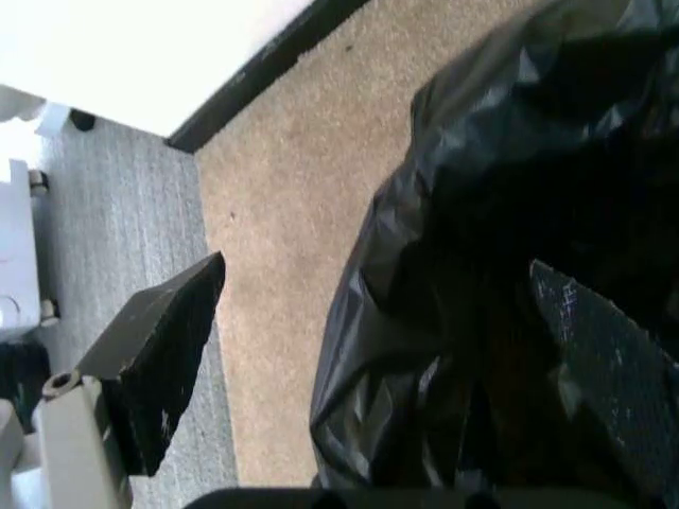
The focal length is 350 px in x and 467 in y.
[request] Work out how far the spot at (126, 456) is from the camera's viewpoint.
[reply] Approximately 7.3 centimetres.
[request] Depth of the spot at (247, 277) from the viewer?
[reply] Approximately 56.3 centimetres.
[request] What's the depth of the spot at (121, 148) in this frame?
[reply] Approximately 79.1 centimetres.
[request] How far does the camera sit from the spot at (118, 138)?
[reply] Approximately 79.8 centimetres.
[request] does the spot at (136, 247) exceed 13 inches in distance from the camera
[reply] Yes.
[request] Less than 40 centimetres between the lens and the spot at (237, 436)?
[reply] No.
